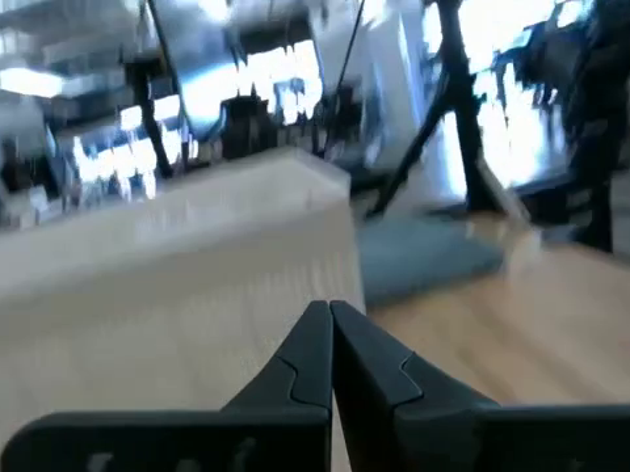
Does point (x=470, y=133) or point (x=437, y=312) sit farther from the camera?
Point (x=470, y=133)

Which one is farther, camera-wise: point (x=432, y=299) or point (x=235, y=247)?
Point (x=432, y=299)

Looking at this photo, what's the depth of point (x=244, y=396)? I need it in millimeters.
60 millimetres

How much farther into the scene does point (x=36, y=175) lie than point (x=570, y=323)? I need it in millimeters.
3643 millimetres

